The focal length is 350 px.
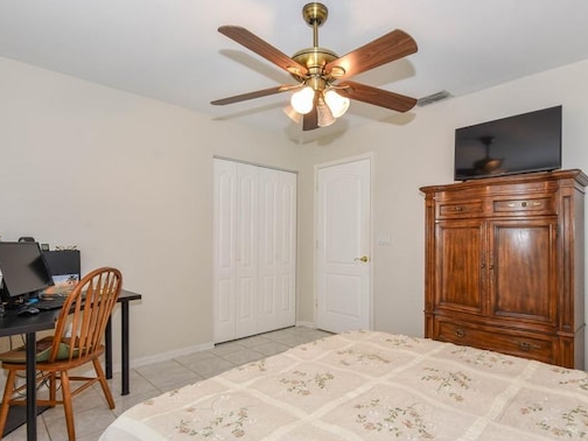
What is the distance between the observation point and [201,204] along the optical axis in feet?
12.5

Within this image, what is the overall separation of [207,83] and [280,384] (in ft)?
8.48

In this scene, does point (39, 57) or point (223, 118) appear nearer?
point (39, 57)

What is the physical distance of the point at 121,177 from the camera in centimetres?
331

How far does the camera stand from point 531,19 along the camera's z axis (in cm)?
204

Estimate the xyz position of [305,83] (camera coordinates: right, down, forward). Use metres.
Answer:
(0.07, -0.73, 1.90)

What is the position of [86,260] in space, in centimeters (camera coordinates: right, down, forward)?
(-172, 34, 312)

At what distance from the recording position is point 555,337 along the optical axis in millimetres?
2127

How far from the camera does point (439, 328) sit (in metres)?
2.74

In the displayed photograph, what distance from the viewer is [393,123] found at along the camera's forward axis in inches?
146

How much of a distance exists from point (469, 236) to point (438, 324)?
76 centimetres

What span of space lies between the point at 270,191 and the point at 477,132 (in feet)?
8.10

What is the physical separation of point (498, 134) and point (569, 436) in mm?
2321

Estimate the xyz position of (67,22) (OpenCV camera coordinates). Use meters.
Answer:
(-1.39, -1.22, 2.33)

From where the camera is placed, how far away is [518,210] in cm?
234

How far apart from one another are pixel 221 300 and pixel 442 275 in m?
2.40

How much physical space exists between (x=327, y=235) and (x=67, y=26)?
3.08 meters

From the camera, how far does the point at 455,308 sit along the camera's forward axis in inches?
103

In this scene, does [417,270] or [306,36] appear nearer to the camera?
[306,36]

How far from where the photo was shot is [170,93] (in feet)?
11.0

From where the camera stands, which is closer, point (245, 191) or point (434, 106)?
point (434, 106)

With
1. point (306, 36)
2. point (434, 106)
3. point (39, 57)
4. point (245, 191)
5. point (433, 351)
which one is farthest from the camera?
point (245, 191)

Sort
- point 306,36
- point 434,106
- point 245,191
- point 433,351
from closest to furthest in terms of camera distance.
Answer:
point 433,351
point 306,36
point 434,106
point 245,191
